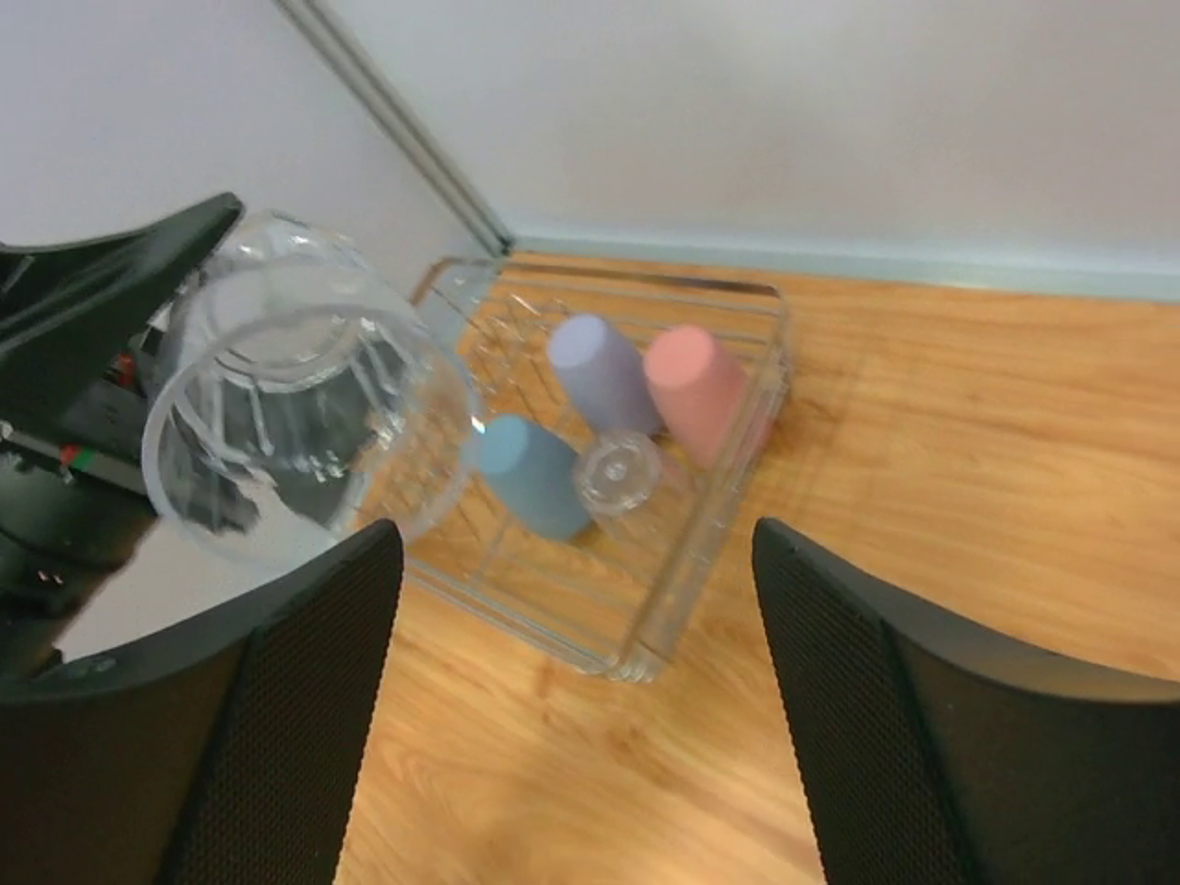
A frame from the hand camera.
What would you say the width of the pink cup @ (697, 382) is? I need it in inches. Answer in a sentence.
A gripper closing on the pink cup @ (697, 382) needs an opening of about 2.6 in.

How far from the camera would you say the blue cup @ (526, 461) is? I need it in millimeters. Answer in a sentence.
The range from the camera to the blue cup @ (526, 461) is 528 mm.

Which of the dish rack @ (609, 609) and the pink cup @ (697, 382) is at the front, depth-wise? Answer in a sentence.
Out of the dish rack @ (609, 609) and the pink cup @ (697, 382), closest to the camera is the pink cup.

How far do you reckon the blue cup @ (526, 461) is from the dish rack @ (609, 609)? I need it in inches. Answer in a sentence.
The Euclidean distance from the blue cup @ (526, 461) to the dish rack @ (609, 609) measures 5.8 in.

